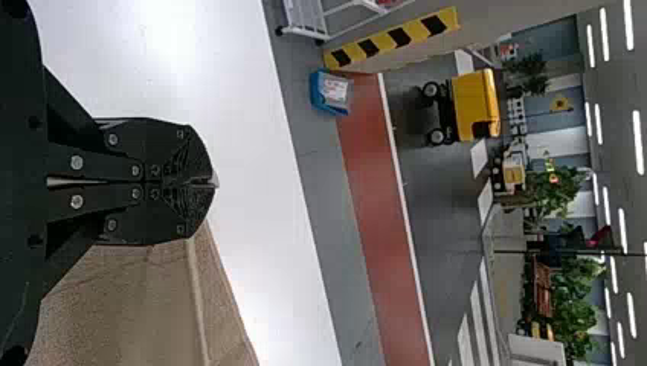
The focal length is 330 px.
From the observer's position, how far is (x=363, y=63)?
223.3 cm

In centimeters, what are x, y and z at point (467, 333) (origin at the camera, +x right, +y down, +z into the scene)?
(196.7, 207.4, 448.2)

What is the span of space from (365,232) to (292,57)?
4.115 feet

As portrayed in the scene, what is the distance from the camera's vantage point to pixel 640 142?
6.236 metres

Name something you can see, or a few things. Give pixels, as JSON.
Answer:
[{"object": "towel", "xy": [138, 304]}]

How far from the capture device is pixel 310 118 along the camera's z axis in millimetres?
1896

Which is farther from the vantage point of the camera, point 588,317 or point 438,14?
point 588,317

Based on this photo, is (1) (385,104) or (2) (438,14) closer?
(2) (438,14)

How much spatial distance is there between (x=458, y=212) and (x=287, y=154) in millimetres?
4855

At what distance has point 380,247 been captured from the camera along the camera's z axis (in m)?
2.510

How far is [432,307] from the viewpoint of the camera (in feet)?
11.185

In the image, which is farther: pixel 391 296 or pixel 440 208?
pixel 440 208

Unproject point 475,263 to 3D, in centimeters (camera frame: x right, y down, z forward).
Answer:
(248.8, 133.8, 539.9)

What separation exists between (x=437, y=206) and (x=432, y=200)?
0.183m

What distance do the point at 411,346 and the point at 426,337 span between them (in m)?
0.412

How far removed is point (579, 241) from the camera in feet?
17.477

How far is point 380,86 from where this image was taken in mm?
2865

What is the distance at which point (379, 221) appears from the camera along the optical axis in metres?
2.541
